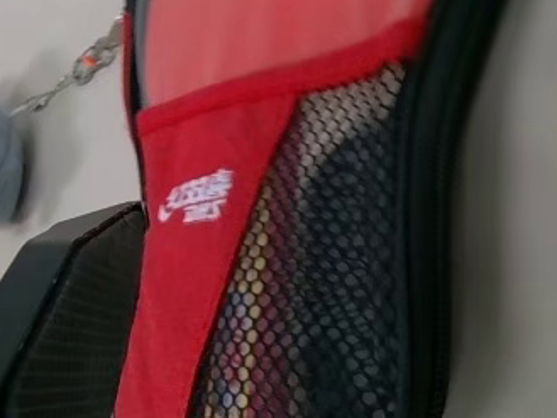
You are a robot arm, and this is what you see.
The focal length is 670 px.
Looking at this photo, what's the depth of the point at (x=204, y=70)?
around 23.7 centimeters
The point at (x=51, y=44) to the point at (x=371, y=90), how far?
around 22.7 centimeters
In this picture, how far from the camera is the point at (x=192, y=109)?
around 22.2 centimeters
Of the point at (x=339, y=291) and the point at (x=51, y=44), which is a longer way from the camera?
the point at (x=51, y=44)
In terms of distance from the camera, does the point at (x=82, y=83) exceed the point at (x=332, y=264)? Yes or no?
yes
